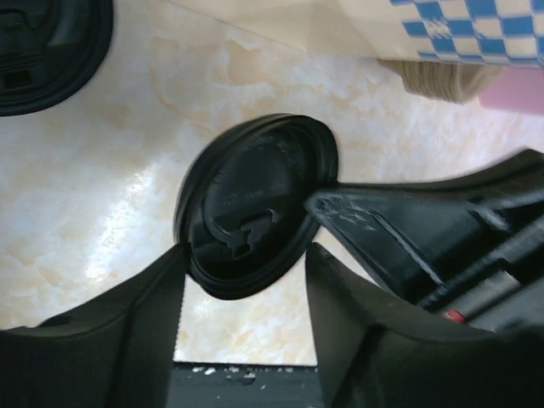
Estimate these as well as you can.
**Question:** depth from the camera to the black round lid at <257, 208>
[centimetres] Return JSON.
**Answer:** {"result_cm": 17.2}

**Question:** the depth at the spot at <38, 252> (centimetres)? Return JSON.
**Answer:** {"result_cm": 21.4}

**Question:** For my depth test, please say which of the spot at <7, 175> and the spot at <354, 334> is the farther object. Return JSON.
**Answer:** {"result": "spot at <7, 175>"}

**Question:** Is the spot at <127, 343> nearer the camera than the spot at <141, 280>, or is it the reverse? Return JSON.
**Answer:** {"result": "spot at <127, 343>"}

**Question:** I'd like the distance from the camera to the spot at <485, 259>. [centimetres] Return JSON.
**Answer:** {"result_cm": 17.8}

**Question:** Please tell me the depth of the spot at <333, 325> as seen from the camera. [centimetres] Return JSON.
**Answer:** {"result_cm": 10.4}

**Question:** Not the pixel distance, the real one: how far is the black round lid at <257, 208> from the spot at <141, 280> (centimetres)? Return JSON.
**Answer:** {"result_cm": 8.0}

